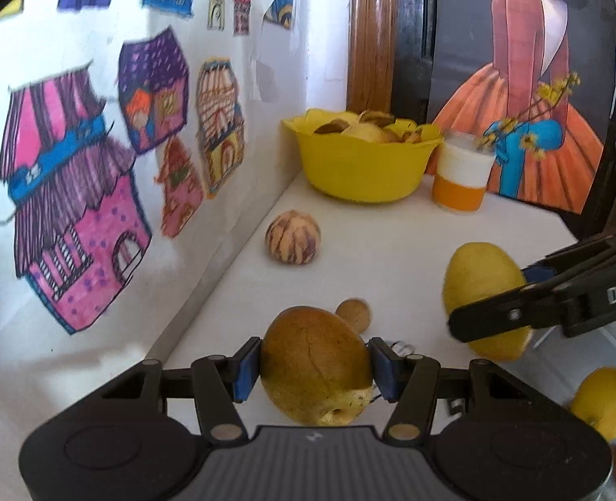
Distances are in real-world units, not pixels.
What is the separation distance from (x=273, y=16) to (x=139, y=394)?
361 millimetres

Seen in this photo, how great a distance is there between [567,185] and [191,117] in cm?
94.6

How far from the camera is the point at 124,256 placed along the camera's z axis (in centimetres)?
13.2

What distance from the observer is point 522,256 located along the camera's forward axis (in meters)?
0.304

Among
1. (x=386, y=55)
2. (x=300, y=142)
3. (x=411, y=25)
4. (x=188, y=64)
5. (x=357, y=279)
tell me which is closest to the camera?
(x=188, y=64)

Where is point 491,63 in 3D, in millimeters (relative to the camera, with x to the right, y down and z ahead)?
(425, -452, 516)

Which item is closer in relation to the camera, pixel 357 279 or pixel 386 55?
pixel 357 279

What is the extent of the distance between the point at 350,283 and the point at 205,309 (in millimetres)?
122

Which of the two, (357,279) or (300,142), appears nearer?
(357,279)

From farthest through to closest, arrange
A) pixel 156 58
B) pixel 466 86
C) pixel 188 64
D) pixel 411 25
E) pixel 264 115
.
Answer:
1. pixel 466 86
2. pixel 411 25
3. pixel 264 115
4. pixel 188 64
5. pixel 156 58

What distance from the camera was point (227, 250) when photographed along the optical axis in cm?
25.8

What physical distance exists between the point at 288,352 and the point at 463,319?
84 mm

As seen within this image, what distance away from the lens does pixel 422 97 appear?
0.607m

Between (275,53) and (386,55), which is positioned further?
(386,55)

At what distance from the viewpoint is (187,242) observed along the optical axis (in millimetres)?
187

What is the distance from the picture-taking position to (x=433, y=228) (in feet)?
1.127

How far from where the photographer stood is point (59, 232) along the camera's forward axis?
92 millimetres

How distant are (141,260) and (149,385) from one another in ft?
0.293

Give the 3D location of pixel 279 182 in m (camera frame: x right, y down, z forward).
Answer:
(-0.036, -0.087, 0.382)

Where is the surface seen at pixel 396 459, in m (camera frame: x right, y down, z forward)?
(0.017, 0.039, 0.046)

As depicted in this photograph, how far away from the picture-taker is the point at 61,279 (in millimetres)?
95

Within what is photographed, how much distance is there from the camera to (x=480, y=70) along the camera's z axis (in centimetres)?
53.3

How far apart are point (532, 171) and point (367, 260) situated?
687 millimetres
